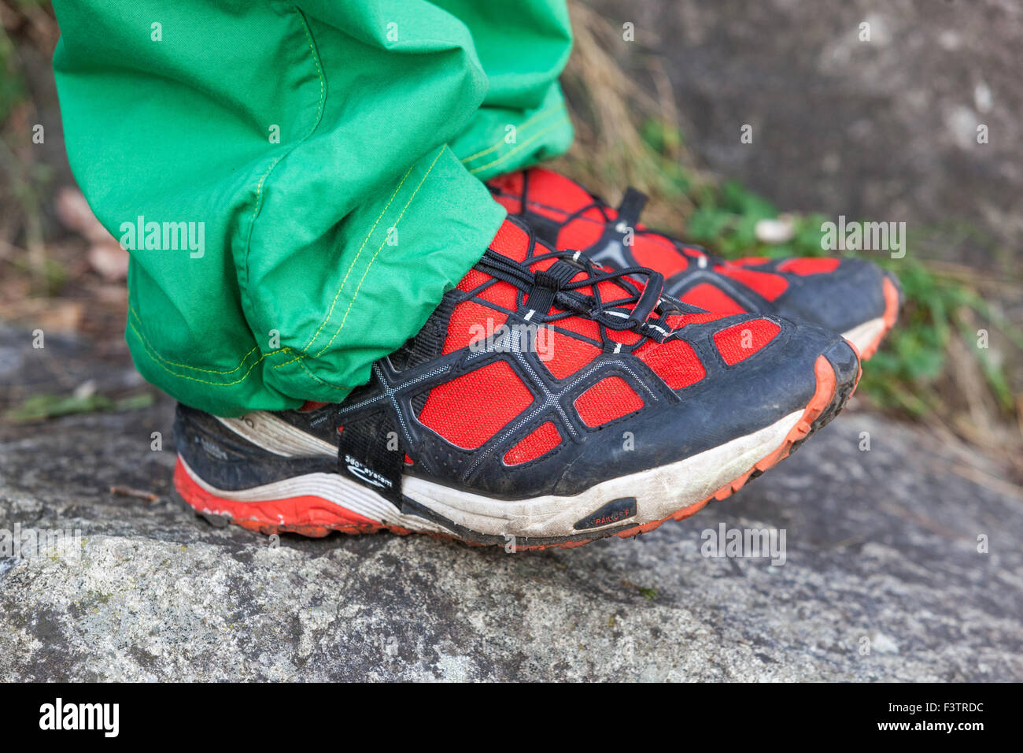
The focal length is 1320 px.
(1) What's the distance to the orange outsole at pixel <363, 524> from the camera position?
(1) 12.8 centimeters
(2) 6.1 centimeters
(3) 56.8 centimeters
(4) 26.9 centimeters
Solution: 3
(2) dist the red hiking shoe at pixel <532, 414> to the orange outsole at pixel <363, 524>?
(1) 2.5 centimeters
(2) 9.8 centimeters
(3) 1.3 centimeters
(4) 5.0 centimeters
Solution: 2
(3) Is the red hiking shoe at pixel <532, 414> less than 70 centimeters away from where the picture was taken?
(1) No
(2) Yes
Solution: 2
(4) How far into the scene is the white midsole at pixel <549, 507>, counting from the camera?
(1) 186.7 centimeters
(2) 52.1 centimeters
(3) 98.6 centimeters
Solution: 2
(5) Find the depth of the surface at <425, 385>.
(1) 28.9 centimeters
(2) 53.1 centimeters
(3) 97.5 centimeters
Solution: 2
(6) How far is the surface at <548, 309> from where the picture was taken?
(1) 53.7 centimeters
(2) 100.2 centimeters
(3) 186.6 centimeters
Solution: 1
(7) For this image, determine the depth of the surface at <493, 296>.
(1) 9.6 centimeters
(2) 53.6 centimeters
(3) 30.2 centimeters
(4) 17.0 centimeters
Solution: 2
